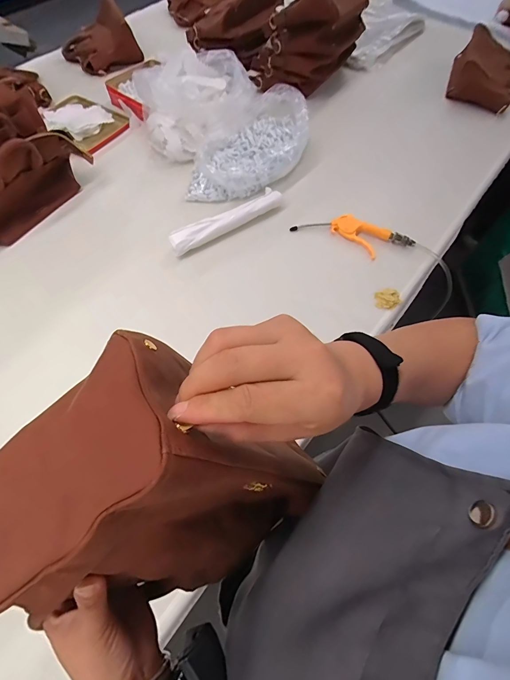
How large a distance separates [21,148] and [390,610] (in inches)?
35.94

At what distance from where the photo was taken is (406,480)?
0.756ft

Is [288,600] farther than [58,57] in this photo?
No

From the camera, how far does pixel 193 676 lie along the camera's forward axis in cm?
26.8

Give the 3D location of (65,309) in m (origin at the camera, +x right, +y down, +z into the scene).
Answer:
(-0.429, -0.070, 0.742)

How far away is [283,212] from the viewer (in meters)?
0.82

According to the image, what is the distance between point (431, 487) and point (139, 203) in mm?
816

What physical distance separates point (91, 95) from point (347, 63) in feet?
2.81

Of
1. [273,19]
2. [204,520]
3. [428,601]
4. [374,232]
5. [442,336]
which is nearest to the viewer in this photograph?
[428,601]

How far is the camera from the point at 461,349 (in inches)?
11.72

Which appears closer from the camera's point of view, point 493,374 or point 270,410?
point 270,410

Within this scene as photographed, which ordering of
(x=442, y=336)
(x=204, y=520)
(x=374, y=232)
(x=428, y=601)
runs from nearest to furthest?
(x=428, y=601)
(x=204, y=520)
(x=442, y=336)
(x=374, y=232)

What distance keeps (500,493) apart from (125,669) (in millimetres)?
291

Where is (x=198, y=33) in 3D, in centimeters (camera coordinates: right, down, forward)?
(-18.8, -101.6, 108.6)

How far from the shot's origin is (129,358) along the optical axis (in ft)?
0.64

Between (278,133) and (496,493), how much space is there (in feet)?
3.02

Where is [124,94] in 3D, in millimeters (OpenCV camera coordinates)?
(-401, -755, 1008)

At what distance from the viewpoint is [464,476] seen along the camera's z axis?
20.1cm

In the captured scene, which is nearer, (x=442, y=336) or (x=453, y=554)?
(x=453, y=554)

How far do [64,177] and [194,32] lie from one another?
2.348 feet

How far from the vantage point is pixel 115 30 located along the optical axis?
1.13 metres

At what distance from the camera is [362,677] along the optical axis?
0.16 metres

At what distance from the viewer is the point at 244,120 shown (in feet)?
2.84
